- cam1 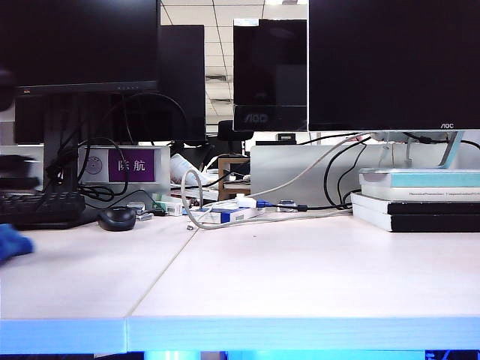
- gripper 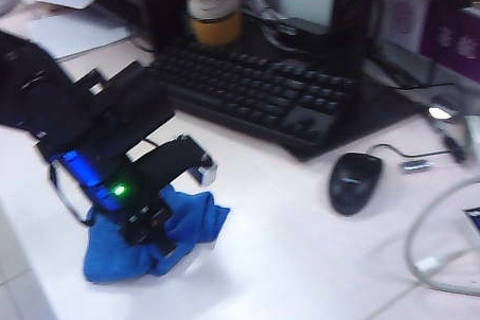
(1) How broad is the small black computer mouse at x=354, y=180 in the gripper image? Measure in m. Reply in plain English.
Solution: Around 0.060m across.
